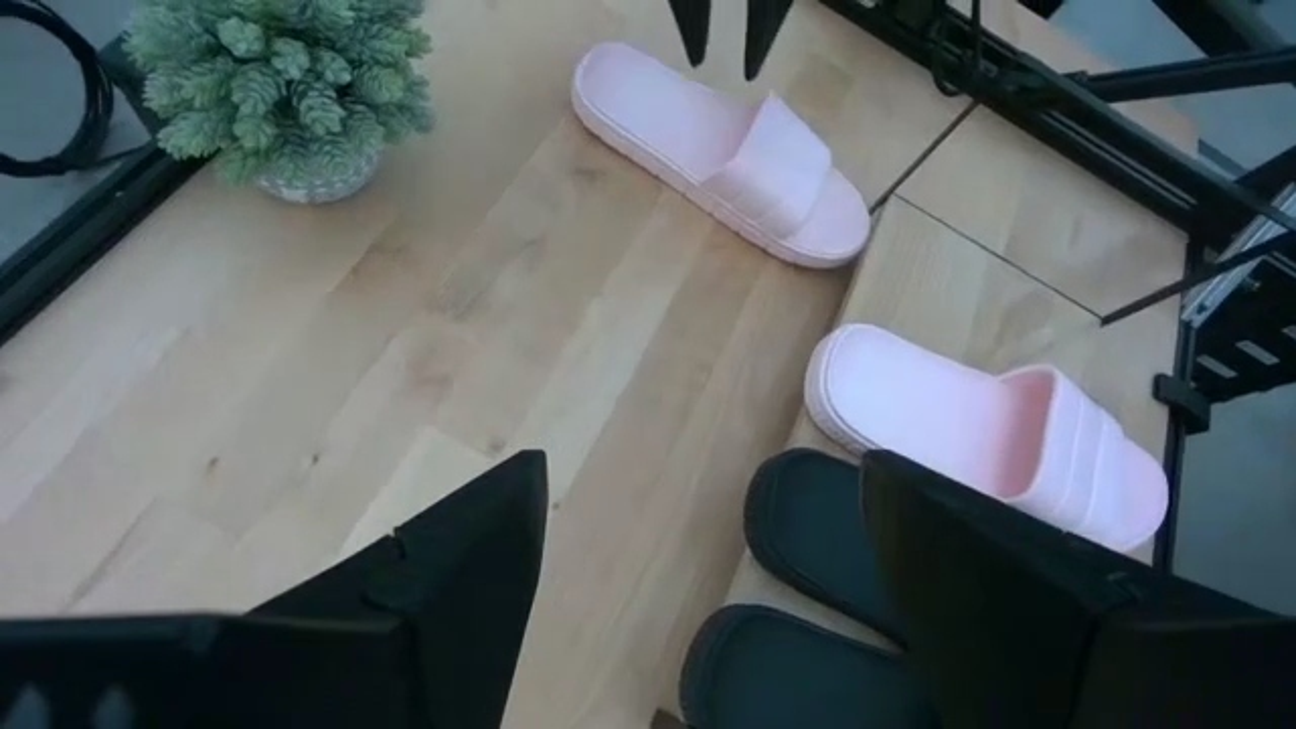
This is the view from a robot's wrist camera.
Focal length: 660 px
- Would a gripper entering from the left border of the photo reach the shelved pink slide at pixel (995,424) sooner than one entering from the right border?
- No.
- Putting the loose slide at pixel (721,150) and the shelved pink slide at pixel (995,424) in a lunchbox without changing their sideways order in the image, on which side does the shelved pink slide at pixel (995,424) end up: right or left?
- Right.
